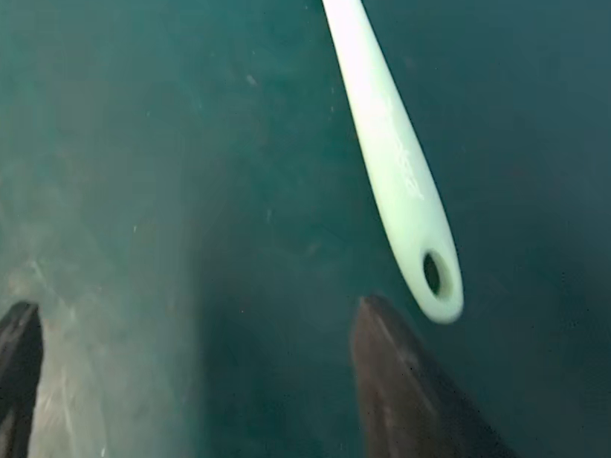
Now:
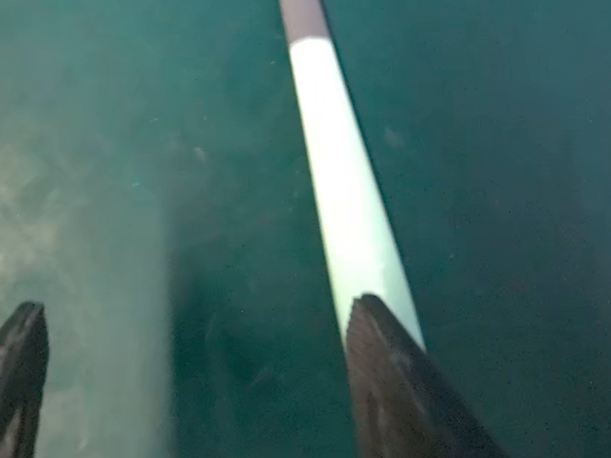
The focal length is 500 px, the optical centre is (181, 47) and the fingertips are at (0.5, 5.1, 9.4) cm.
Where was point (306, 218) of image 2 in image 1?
[342, 125]
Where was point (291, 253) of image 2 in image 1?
[329, 156]
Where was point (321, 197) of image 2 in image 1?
[354, 106]
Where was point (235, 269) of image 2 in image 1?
[285, 170]
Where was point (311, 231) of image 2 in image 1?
[348, 135]
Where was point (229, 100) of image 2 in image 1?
[272, 37]
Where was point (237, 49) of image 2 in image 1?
out of view
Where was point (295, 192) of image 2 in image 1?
[331, 107]
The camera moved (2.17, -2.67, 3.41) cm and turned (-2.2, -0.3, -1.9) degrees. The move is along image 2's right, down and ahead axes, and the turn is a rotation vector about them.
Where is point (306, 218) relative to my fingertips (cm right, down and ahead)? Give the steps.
In image 1: (342, 125)
Lens distortion: small
Corrected for the turn = (342, 125) rotated by (2.2, 0.3, 1.9) degrees = (342, 111)
Shift in y = 111 - 218 = -107 px
Pixels from centre = 111 - 47 = 64 px
Depth = (focal length · move down - pixels from centre · move ahead) / shift = (500 · (-2.67) - 64 · 3.41) / (-107) = (-1335 - 218.24) / (-107) = -1553.24 / (-107) = 14.5 cm
Right of the camera ≈ 3.7 cm
Down from the camera ≈ 4.7 cm
From the fingertips = (right, down, depth) - fingertips = (3.7, 4.7, 14.5) - (0.5, 5.1, 9.4) = (3.2, -0.4, 5.1) cm
Between the fingers? no
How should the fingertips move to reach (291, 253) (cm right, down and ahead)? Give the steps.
In image 1: (329, 156)
Lens distortion: small
Corrected for the turn = (329, 156) rotated by (2.2, 0.3, 1.9) degrees = (327, 141)
Shift in y = 141 - 253 = -112 px
Pixels from centre = 141 - 47 = 94 px
Depth = (focal length · move down - pixels from centre · move ahead) / shift = (500 · (-2.67) - 94 · 3.41) / (-112) = (-1335 - 320.54) / (-112) = -1655.54 / (-112) = 14.8 cm
Right of the camera ≈ 3.3 cm
Down from the camera ≈ 5.7 cm
From the fingertips = (right, down, depth) - fingertips = (3.3, 5.7, 14.8) - (0.5, 5.1, 9.4) = (2.8, 0.6, 5.4) cm
Between the fingers? no
